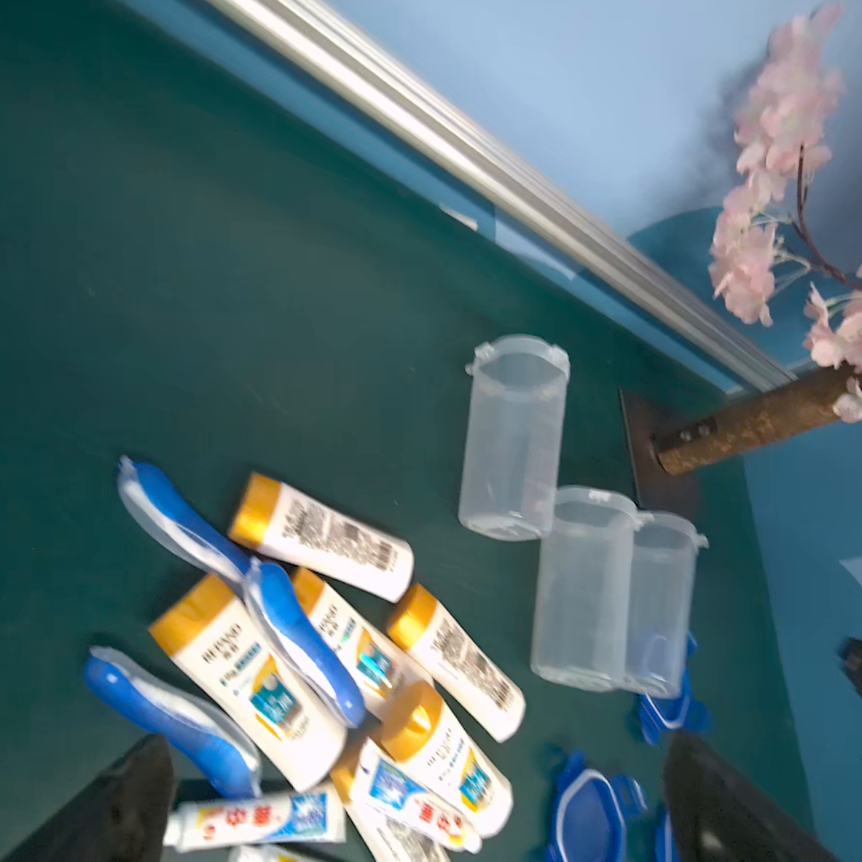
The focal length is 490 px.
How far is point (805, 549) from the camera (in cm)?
66.8
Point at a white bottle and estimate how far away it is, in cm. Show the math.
Location: (205, 632)
Edges: (180, 600), (329, 768)
Apparent size = sqrt((329 - 180)**2 + (768 - 600)**2) = 225 px
Actual size ~ 11.8 cm
Depth = focal length * actual size / apparent size = 490 * 11.8 / 225 = 25.7 cm
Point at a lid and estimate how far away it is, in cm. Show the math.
Location: (414, 611)
Edges: (394, 640), (429, 593)
Apparent size = sqrt((429 - 394)**2 + (640 - 593)**2) = 59 px
Actual size ~ 3.8 cm
Depth = focal length * actual size / apparent size = 490 * 3.8 / 59 = 31.6 cm
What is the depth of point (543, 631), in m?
0.399
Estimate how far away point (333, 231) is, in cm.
39.5
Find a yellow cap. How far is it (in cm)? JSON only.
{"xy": [264, 490], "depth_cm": 28.9}
